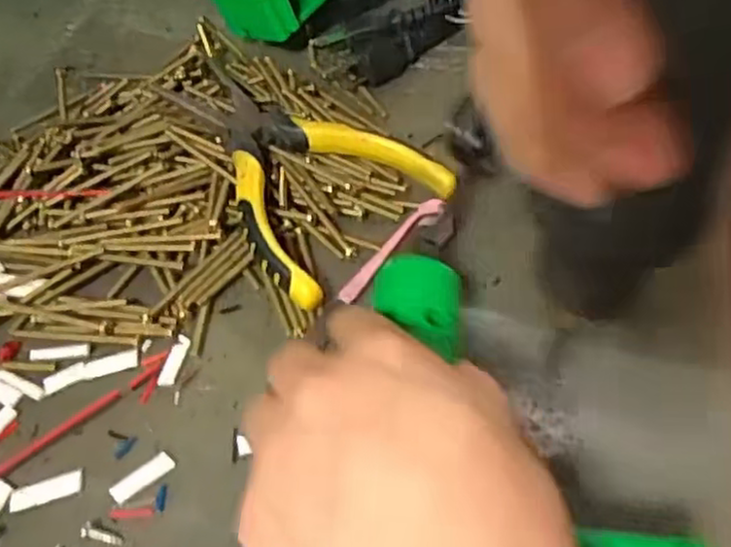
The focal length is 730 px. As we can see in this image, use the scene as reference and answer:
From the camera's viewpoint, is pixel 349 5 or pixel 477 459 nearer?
pixel 477 459

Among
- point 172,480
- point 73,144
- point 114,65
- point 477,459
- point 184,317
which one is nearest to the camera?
point 477,459

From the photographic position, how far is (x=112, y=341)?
0.306 meters

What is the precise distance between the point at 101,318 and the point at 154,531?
3.85 inches

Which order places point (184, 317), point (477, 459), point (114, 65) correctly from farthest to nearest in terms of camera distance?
point (114, 65)
point (184, 317)
point (477, 459)

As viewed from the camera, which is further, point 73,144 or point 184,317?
point 73,144

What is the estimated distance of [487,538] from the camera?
0.156 m

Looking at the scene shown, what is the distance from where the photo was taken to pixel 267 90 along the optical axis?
1.264 ft

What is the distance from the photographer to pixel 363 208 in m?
0.342

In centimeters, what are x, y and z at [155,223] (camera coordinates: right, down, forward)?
(-9.6, -2.3, 33.5)

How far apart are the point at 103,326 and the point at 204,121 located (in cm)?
11.2

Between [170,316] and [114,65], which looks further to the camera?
[114,65]

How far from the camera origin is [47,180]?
1.158 ft

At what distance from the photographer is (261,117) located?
348 millimetres

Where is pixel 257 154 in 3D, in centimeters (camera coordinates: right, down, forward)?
(-5.0, -5.5, 33.7)

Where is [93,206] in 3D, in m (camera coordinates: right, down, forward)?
(-0.125, -0.031, 0.340)

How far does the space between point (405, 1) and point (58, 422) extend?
0.327m

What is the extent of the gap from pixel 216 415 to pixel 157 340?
0.045 metres

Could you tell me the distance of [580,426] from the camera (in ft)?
0.876

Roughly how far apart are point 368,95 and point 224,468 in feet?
0.713

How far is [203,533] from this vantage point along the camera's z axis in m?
0.255

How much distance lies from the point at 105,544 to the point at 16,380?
8.5 cm

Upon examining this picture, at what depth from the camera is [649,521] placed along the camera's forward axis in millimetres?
243
